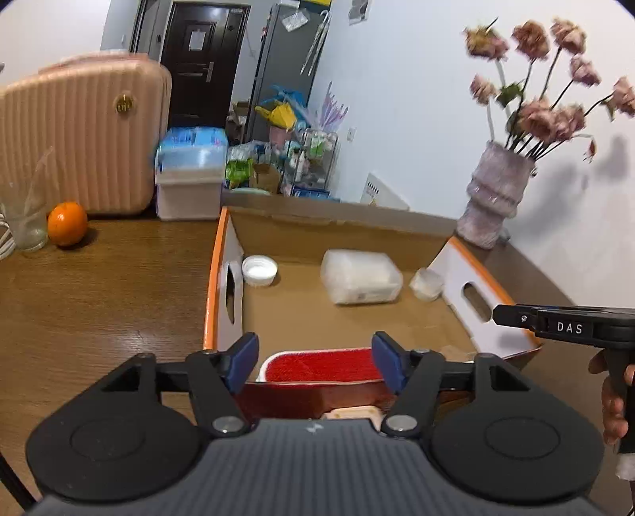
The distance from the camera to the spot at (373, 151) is 152 cm.
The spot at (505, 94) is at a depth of 39 cm.
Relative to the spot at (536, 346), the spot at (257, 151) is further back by 233 cm.
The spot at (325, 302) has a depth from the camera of 34 cm.
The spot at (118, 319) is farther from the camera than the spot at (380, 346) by 12 cm.
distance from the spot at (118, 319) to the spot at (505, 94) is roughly 67 cm
